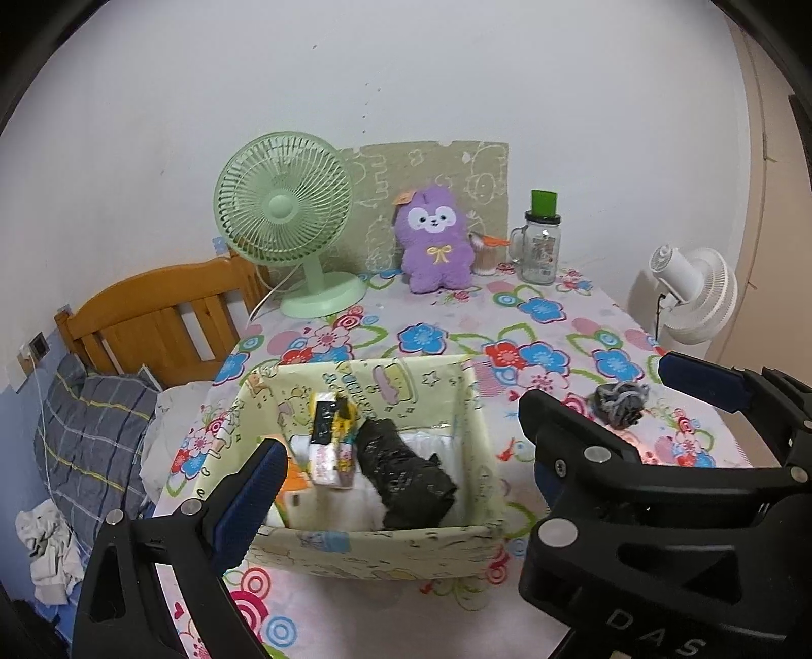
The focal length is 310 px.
To crop this photo so the green lid at column 544, row 203 stays in but the green desk fan at column 290, row 213 is cut off, which side should I trim from, left or right?
=> left
From the camera's view, the space between the green lid at column 544, row 203 and the green desk fan at column 290, row 213 lies on which side of the green desk fan at column 290, row 213, right or left?
=> right
Suppose the wooden bed headboard at column 151, row 315 moved straight down the image without any sideways drift. Would it end up in the left half of the frame?
=> yes
